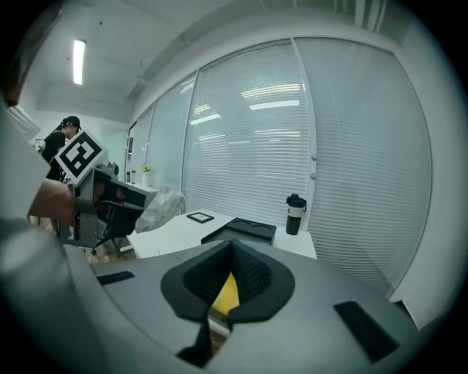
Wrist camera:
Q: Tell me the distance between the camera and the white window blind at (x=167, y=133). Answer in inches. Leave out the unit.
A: 46.5
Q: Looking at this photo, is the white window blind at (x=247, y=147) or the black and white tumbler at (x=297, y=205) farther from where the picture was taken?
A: white window blind
